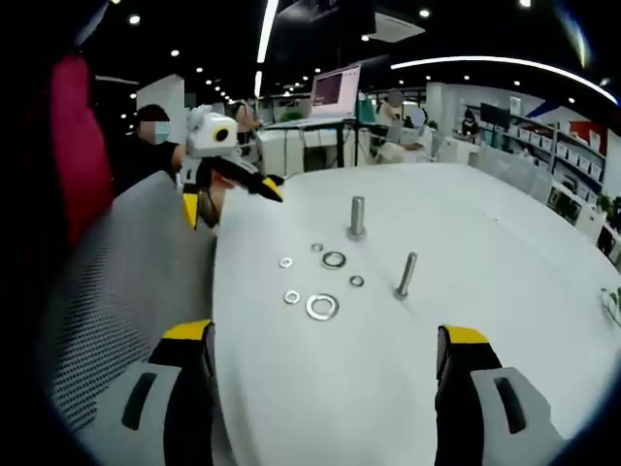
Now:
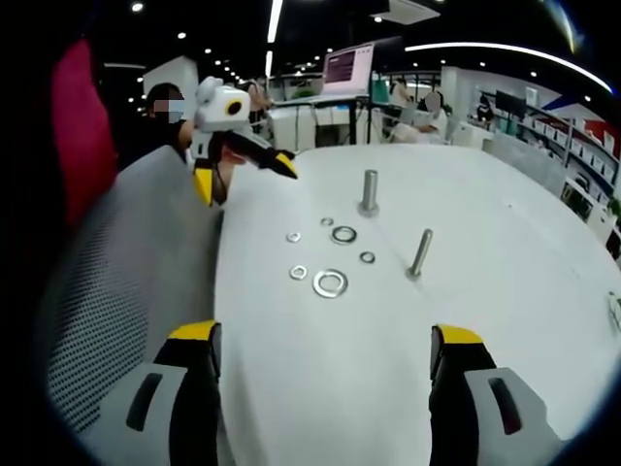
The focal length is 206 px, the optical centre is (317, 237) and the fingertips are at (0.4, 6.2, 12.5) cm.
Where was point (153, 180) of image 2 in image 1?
[150, 205]
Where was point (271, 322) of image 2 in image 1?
[267, 345]
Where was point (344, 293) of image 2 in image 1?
[336, 316]
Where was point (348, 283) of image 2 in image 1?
[339, 306]
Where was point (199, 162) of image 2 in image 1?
[187, 187]
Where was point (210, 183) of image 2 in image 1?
[195, 207]
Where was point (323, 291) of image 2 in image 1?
[316, 314]
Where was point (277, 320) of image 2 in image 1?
[272, 343]
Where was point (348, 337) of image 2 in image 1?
[341, 357]
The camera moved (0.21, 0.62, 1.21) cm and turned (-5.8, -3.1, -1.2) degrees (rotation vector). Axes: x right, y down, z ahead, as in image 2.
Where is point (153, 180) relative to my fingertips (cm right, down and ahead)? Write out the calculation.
Match in image 1: (150, 205)
Lens distortion: too large to triangulate
Depth ≈ 18.4 cm
Right of the camera ≈ -19.8 cm
Down from the camera ≈ -6.9 cm
Offset = (right, down, depth) - fingertips = (-19.8, -6.9, 18.4) - (0.4, 6.2, 12.5) = (-20.2, -13.1, 5.9) cm
Would the fingertips close on that exact spot? no
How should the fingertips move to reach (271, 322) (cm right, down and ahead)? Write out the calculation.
Match in image 1: (267, 345)
Lens distortion: too large to triangulate
Depth ≈ 17.5 cm
Right of the camera ≈ -4.3 cm
Down from the camera ≈ 7.9 cm
Offset = (right, down, depth) - fingertips = (-4.3, 7.9, 17.5) - (0.4, 6.2, 12.5) = (-4.7, 1.7, 5.0) cm
Would the fingertips close on that exact spot? no
